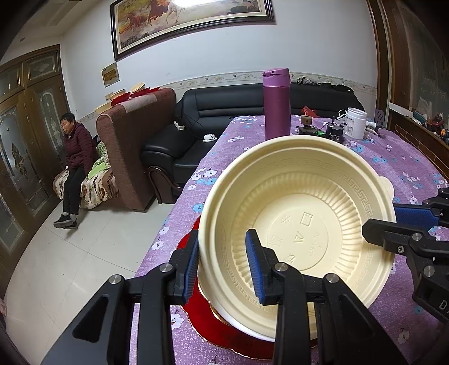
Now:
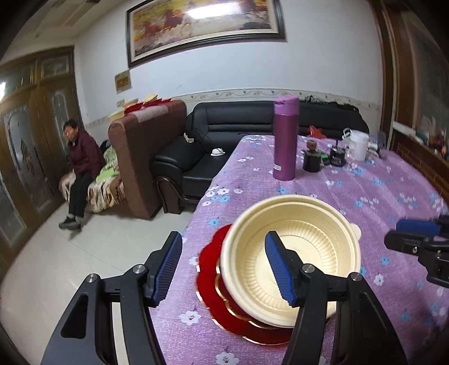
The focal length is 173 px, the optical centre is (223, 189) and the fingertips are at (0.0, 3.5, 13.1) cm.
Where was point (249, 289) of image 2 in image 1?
[238, 283]
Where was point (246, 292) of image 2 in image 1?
[230, 287]
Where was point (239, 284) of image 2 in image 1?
[221, 278]
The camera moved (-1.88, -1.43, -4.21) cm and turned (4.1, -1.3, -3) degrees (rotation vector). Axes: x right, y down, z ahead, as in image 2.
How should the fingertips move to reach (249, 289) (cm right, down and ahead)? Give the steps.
In image 1: (238, 283)
Lens distortion: too large to triangulate
Depth ≈ 16.4 cm
Right of the camera ≈ 2.8 cm
Down from the camera ≈ 10.9 cm
From the fingertips = (right, down, depth) − fingertips = (2.8, 10.9, 16.4) − (0.0, 3.5, 13.1) = (2.8, 7.4, 3.3) cm
Between the fingers? no
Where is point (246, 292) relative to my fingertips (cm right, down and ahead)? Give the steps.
In image 1: (230, 287)
Lens distortion: too large to triangulate
Depth ≈ 14.5 cm
Right of the camera ≈ 2.2 cm
Down from the camera ≈ 10.0 cm
From the fingertips = (right, down, depth) − fingertips = (2.2, 10.0, 14.5) − (0.0, 3.5, 13.1) = (2.2, 6.5, 1.4) cm
Between the fingers? no
